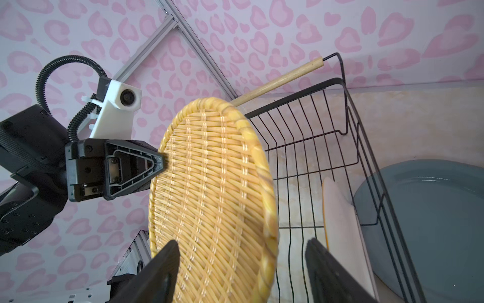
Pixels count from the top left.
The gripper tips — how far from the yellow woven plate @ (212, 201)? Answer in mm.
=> 74 millimeters
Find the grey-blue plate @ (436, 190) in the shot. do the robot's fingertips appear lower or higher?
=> lower
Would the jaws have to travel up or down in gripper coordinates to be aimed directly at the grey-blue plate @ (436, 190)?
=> down
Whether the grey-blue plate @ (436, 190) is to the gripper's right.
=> yes
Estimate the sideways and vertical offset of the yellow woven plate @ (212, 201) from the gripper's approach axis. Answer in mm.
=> left by 25 millimeters, down by 25 millimeters
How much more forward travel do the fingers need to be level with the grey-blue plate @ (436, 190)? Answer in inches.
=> 6.5 inches
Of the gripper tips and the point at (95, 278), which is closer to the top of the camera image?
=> the gripper tips
